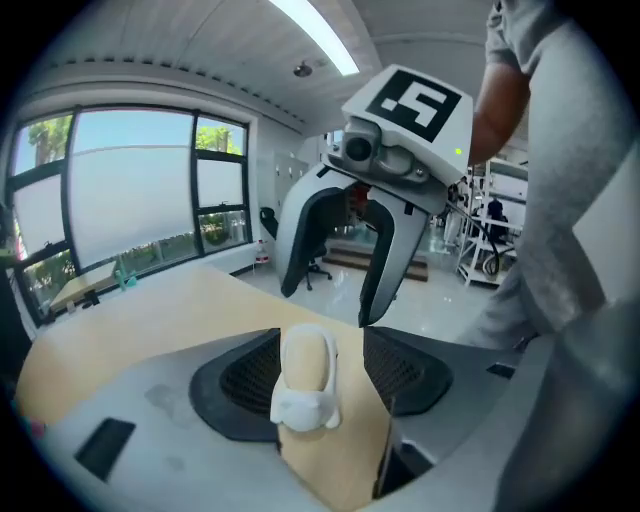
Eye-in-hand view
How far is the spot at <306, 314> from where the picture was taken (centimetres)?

around 39.9 centimetres

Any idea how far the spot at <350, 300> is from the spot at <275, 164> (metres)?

around 2.190 metres

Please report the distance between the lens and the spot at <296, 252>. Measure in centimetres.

around 11.7 centimetres

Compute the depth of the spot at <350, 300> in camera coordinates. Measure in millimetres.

around 1752 millimetres

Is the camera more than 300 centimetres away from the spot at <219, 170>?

no

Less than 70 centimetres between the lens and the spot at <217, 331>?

yes

